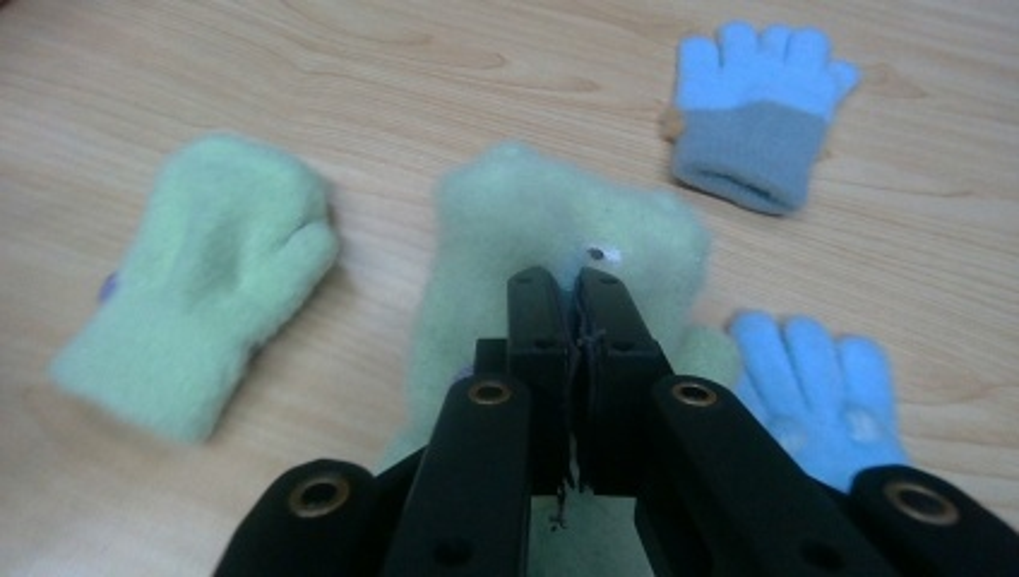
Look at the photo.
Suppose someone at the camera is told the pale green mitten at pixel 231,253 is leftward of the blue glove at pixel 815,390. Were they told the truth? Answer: yes
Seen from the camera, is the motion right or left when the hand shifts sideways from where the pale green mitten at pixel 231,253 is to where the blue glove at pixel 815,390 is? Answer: right
